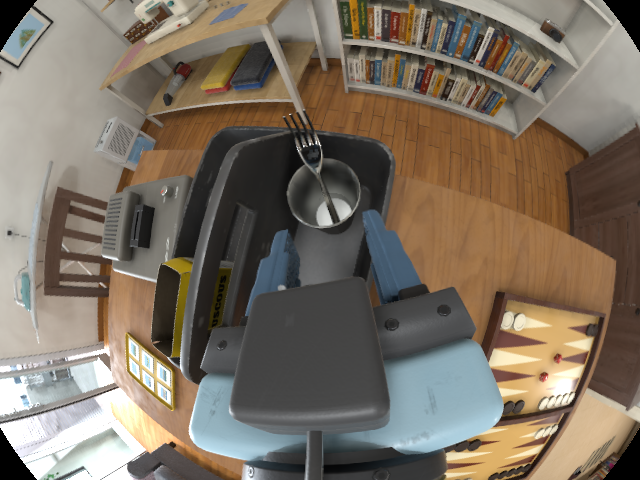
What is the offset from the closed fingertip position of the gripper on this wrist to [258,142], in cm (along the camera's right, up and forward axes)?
(-6.1, 8.4, 2.3)

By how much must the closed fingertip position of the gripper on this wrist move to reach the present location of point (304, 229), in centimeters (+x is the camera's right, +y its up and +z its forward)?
(-3.1, 1.4, 19.5)

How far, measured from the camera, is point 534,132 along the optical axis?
3.145 ft

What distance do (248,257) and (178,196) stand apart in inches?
8.97

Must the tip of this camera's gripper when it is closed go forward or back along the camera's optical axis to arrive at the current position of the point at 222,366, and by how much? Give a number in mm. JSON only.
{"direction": "back", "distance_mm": 94}

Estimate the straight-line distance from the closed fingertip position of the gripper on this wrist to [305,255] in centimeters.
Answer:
19.4

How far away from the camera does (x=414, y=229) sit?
327mm

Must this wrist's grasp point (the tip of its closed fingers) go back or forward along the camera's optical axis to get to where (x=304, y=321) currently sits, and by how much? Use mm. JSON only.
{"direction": "back", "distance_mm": 111}

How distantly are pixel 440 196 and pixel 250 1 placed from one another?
3.609ft

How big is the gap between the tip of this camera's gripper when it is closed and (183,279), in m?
0.15

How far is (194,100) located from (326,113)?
90.4cm

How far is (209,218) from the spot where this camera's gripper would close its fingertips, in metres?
0.09

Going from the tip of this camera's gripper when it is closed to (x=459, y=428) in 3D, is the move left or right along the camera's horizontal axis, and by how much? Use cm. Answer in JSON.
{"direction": "right", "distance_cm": 2.6}

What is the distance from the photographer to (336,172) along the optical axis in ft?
0.86

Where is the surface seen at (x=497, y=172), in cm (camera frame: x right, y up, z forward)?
(106.0, 40.3, 99.8)

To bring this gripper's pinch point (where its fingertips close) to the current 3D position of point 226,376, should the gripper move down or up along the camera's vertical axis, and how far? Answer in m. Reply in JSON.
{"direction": "down", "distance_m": 0.048}

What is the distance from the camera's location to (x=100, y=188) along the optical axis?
1.25 meters

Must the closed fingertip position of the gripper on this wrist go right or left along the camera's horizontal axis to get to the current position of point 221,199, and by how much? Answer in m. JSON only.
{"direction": "left", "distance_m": 0.080}

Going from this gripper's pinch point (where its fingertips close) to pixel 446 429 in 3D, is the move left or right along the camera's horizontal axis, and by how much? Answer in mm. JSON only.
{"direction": "right", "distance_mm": 23}

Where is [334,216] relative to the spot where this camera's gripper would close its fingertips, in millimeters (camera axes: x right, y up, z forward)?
(14, 31, 154)
